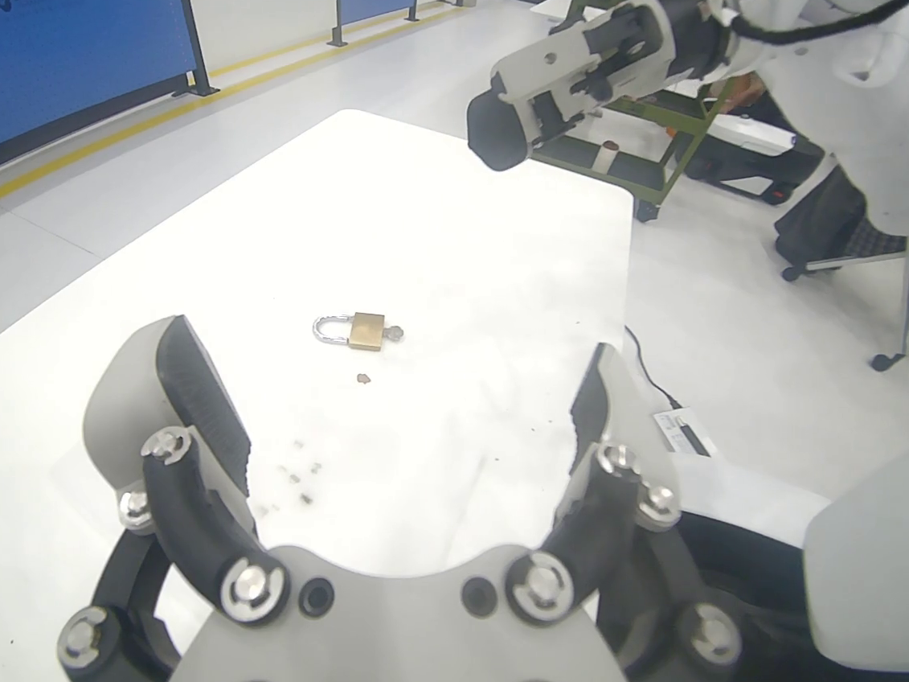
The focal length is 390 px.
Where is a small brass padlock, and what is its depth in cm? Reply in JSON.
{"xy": [370, 330], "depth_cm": 40.7}
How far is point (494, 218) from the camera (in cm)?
57.8
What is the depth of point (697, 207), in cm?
196.0
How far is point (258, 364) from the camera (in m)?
0.37
